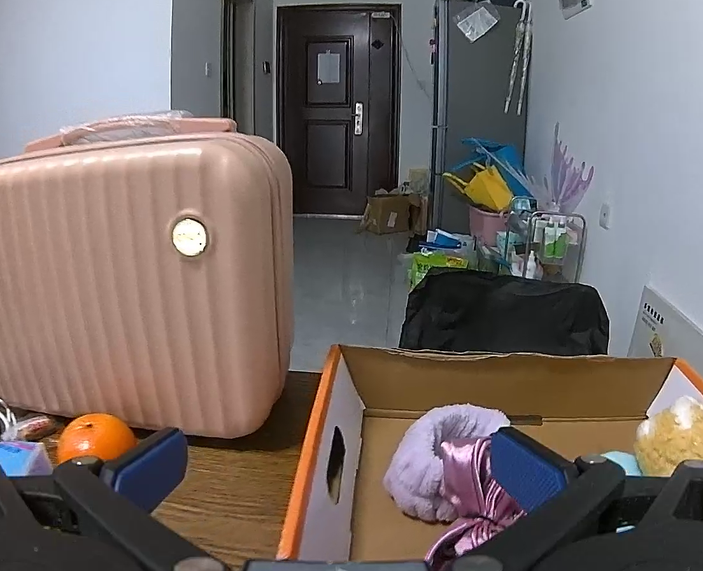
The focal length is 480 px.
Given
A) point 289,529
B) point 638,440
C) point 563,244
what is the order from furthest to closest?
point 563,244
point 638,440
point 289,529

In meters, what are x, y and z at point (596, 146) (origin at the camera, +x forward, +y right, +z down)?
(1.677, 0.983, -0.569)

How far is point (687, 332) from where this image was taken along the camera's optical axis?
1.021 meters

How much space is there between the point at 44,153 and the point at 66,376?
18.9 centimetres

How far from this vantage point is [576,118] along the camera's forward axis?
1881mm

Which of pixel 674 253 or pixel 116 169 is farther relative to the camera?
pixel 674 253

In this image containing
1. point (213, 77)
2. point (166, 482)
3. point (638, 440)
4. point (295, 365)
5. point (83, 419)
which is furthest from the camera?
point (213, 77)

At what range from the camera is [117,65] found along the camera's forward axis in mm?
2246

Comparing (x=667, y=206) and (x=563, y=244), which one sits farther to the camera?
(x=563, y=244)

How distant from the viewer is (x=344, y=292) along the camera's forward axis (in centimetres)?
292.3

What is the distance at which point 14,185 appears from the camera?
289mm

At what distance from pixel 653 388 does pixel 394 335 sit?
6.565 ft

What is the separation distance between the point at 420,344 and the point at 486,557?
1.061 metres

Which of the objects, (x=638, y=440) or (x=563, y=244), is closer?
(x=638, y=440)

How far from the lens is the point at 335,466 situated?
0.296 m

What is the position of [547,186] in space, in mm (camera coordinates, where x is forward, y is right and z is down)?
(2273, 1009, -520)

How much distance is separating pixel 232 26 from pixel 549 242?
3.021 m

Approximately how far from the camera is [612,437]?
1.240 ft

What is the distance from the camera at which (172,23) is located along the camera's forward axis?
2.176 m

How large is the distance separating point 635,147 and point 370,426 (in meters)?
1.468

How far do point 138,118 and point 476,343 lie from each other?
3.089 ft

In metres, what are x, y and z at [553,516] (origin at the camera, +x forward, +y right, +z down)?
(0.072, 0.036, 0.040)

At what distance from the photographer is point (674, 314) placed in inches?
43.13
